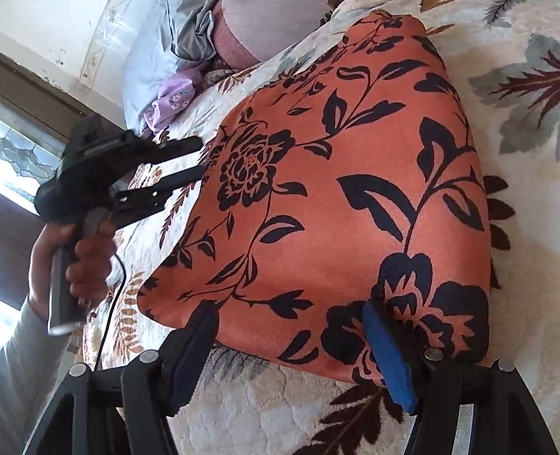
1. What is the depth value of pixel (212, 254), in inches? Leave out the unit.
7.3
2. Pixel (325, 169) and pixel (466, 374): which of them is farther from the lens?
pixel (325, 169)
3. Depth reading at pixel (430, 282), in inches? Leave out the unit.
3.2
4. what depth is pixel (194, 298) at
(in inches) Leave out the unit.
6.6
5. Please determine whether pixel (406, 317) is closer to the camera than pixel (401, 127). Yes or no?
Yes
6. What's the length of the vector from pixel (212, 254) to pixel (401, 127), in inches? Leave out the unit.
5.8
